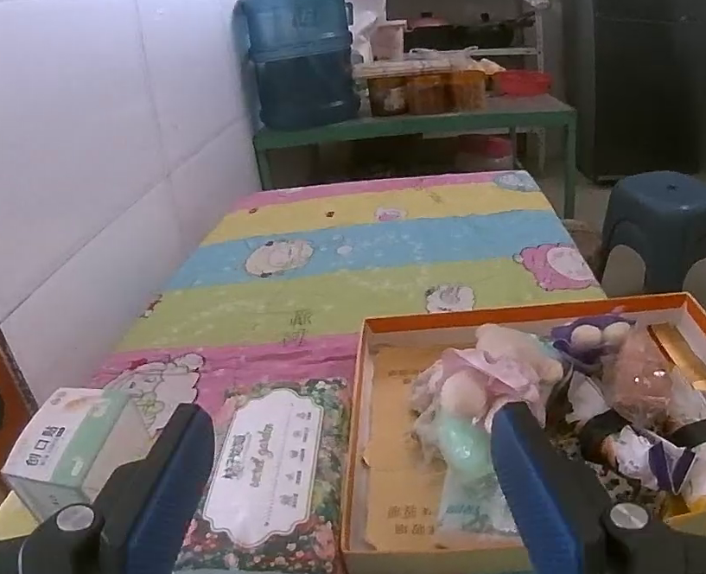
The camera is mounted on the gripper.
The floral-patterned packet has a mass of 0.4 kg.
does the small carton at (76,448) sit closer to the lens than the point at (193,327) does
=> yes
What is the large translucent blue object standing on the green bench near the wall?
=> A water bottle
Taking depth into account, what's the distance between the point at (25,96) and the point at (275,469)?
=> roughly 47.1 cm
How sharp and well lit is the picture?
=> It is somewhat soft and grainy, with dim indoor lighting.
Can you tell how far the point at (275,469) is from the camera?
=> roughly 28.1 cm
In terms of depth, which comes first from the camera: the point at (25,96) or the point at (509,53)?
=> the point at (25,96)
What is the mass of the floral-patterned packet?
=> 0.4 kg
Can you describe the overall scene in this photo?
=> A gripper's two dark fingers reach over a table covered with a striped, cartoon-printed cloth. On it are a small white and green box, a floral-patterned packet and an open orange-edged box filled with assorted soft items. Behind it are a green bench holding a large blue water bottle and containers, and a blue stool to the right.
